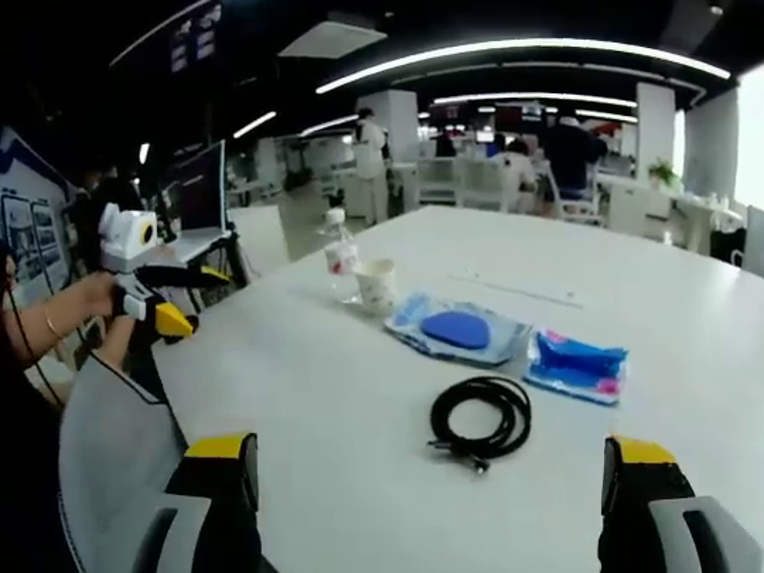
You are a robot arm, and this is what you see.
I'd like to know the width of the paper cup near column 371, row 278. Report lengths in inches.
Approximately 2.3in.
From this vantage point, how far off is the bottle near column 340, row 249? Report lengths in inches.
The bottle near column 340, row 249 sits about 19.9in away.
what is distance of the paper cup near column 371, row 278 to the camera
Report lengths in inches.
18.6in.
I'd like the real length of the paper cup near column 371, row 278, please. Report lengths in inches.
It's 3.8in long.
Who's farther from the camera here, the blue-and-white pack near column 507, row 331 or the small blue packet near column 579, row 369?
Looks like the blue-and-white pack.
